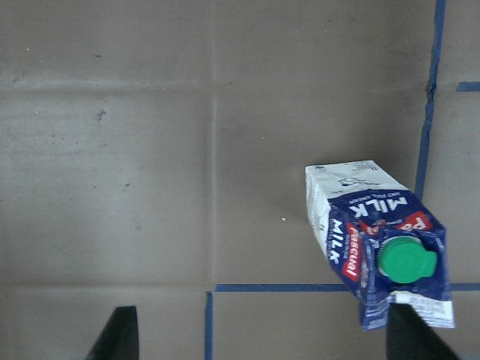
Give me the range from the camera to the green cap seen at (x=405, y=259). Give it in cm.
27.6 centimetres, roughly.
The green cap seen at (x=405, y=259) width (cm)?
roughly 3.8 centimetres
